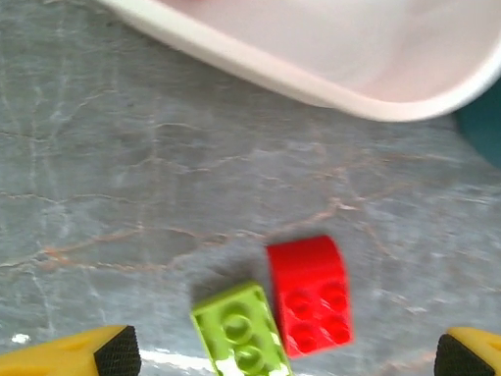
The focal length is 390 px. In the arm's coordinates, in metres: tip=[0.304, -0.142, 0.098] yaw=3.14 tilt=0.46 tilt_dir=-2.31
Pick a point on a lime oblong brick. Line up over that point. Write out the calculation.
Lime oblong brick: pixel (233, 323)
Going straight down, the gripper lands at: (229, 259)
Offset right in the image ≈ -0.001 m
Offset up in the image ≈ -0.026 m
Image right, in the arm's axes = (cos(yaw), sin(yaw)) = (cos(3.14), sin(3.14)) = (-1.000, 0.002)
Image up, in the arm's axes = (-sin(yaw), cos(yaw)) = (-0.002, -1.000)
Move = offset right × image right + offset up × image up = -0.001 × (-1.000, 0.002) + (-0.026) × (-0.002, -1.000) = (0.001, 0.026) m
New position = tip + move = (0.304, -0.142) + (0.001, 0.026) = (0.305, -0.116) m
Distance to move = √(0.001² + 0.026²) = 0.026 m
Already lined up (within 0.02 m)? 0.026 ≥ 0.02, so no
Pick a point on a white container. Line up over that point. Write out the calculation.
White container: pixel (386, 43)
Going straight down, the gripper lands at: (229, 259)
Offset right in the image ≈ 0.075 m
Offset up in the image ≈ 0.097 m
Image right, in the arm's axes = (cos(yaw), sin(yaw)) = (cos(3.14), sin(3.14)) = (-1.000, 0.002)
Image up, in the arm's axes = (-sin(yaw), cos(yaw)) = (-0.002, -1.000)
Move = offset right × image right + offset up × image up = 0.075 × (-1.000, 0.002) + 0.097 × (-0.002, -1.000) = (-0.075, -0.097) m
New position = tip + move = (0.304, -0.142) + (-0.075, -0.097) = (0.229, -0.239) m
Distance to move = √((-0.075)² + (-0.097)²) = 0.123 m
Already lined up (within 0.02 m)? 0.123 ≥ 0.02, so no
